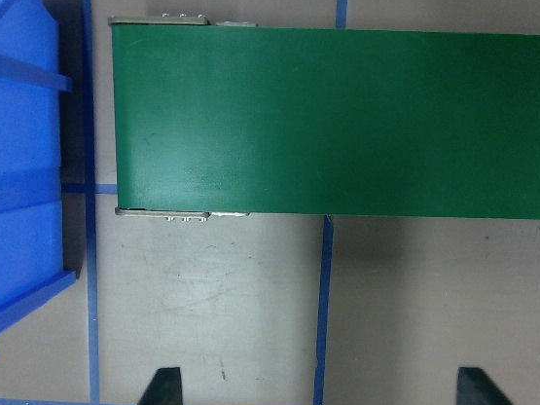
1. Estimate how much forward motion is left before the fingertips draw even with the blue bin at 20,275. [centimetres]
Roughly 22.1 centimetres ahead of the tips.
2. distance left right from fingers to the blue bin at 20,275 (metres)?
From here, 0.242 metres to the left.
